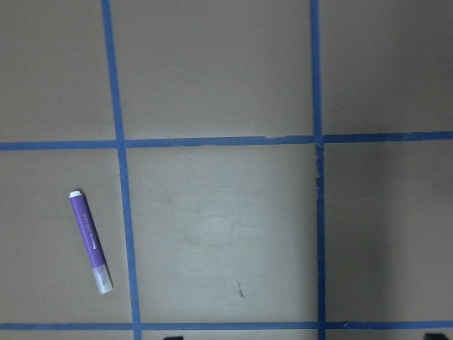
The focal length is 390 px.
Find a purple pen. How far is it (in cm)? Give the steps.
Location: (79, 204)
Opposite edges: (74, 190), (107, 291)
Apparent size = √((107 − 74)² + (291 − 190)²) = 106 px
Real size ≈ 13.5 cm
Distance = focal length × real size / apparent size = 390 × 13.5 / 106 = 49.7 cm
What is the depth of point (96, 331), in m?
0.516
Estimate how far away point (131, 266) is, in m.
0.500
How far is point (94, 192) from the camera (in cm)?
48.5
